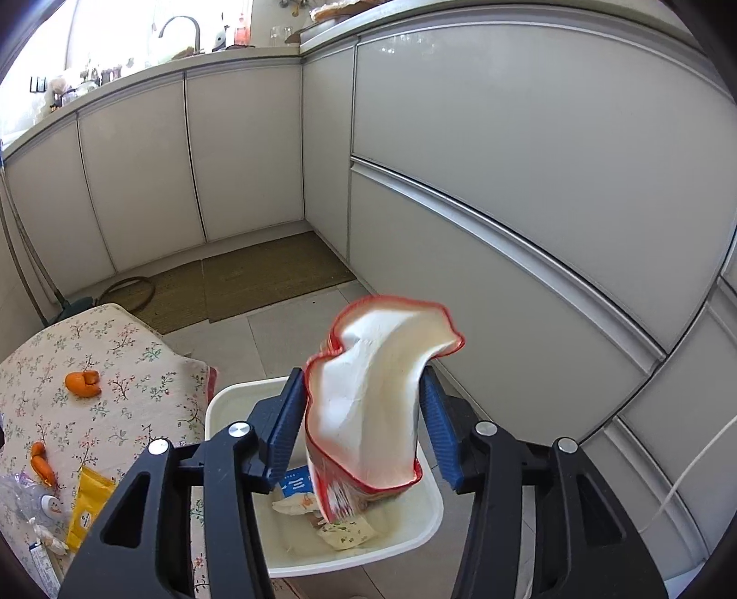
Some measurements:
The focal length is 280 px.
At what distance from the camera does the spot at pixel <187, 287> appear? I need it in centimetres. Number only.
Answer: 85.6
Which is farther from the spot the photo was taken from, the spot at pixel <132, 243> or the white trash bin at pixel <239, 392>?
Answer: spot at pixel <132, 243>
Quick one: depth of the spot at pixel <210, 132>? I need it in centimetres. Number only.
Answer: 70.9
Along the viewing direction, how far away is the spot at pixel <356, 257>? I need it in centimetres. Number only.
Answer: 79.2
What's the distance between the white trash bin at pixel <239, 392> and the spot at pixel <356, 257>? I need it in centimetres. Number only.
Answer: 55.3
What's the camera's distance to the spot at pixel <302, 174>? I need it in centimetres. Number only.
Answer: 98.1
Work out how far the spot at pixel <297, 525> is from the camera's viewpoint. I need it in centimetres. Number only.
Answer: 36.3
